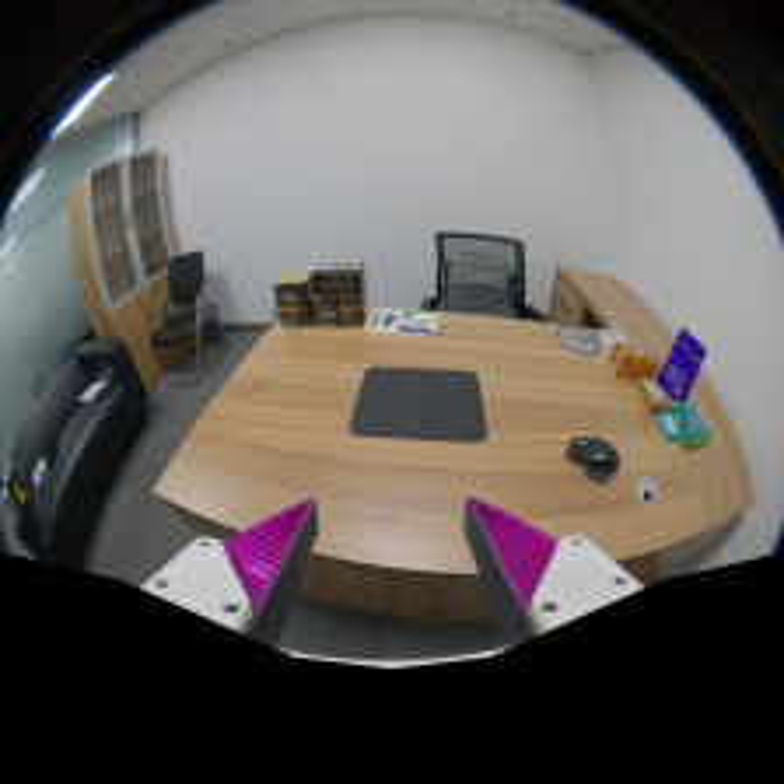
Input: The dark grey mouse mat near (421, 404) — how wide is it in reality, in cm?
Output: 25.9 centimetres
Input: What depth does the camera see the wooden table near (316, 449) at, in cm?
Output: 53.6 centimetres
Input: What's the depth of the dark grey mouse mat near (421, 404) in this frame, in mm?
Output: 618 millimetres
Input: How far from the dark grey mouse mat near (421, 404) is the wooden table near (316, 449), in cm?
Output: 22.7 centimetres
